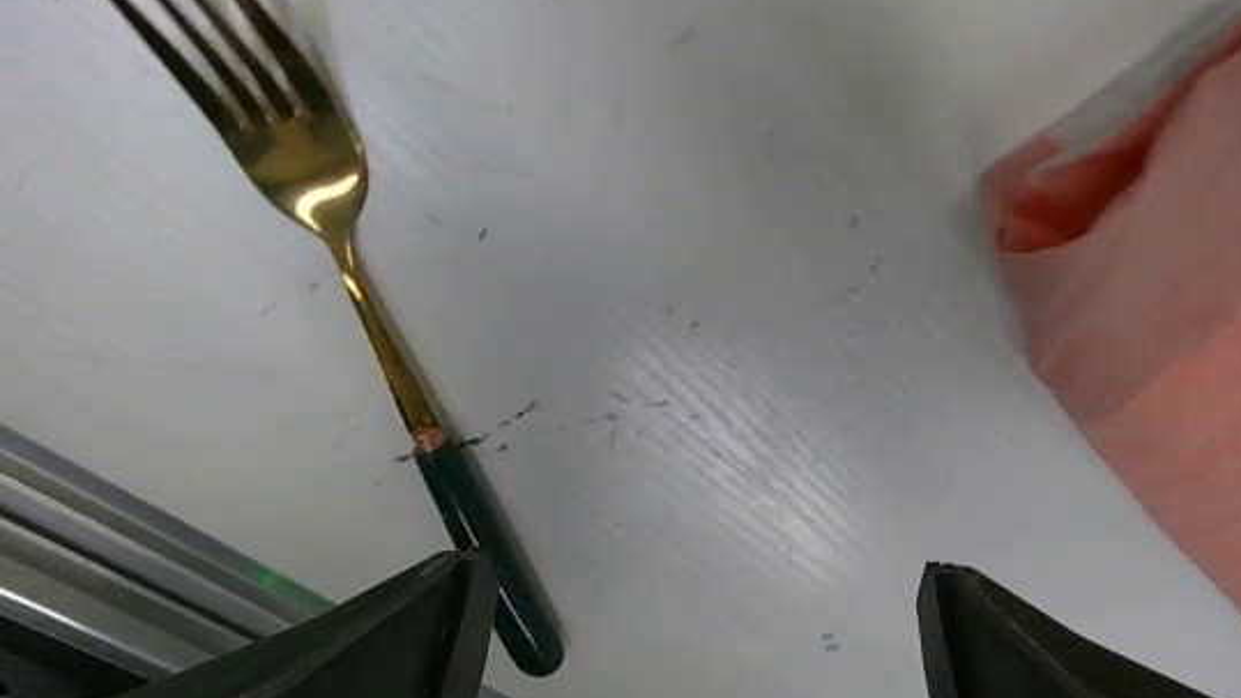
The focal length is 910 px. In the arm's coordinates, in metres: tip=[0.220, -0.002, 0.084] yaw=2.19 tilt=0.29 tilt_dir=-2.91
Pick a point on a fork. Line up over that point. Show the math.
Fork: pixel (279, 116)
Where the gripper would land: (676, 357)
Offset right in the picture ≈ -0.074 m
Offset up in the picture ≈ 0.056 m
Picture right, in the arm's axes = (cos(yaw), sin(yaw)) = (cos(2.19), sin(2.19)) = (-0.580, 0.814)
Picture up, in the arm's axes = (-sin(yaw), cos(yaw)) = (-0.814, -0.580)
Move = offset right × picture right + offset up × picture up = -0.074 × (-0.580, 0.814) + 0.056 × (-0.814, -0.580) = (-0.003, -0.093) m
Target = tip + move = (0.220, -0.002) + (-0.003, -0.093) = (0.217, -0.095) m
Length of the move = √((-0.003)² + (-0.093)²) = 0.093 m
Lined up already (within 0.02 m)? 0.093 ≥ 0.02, so no
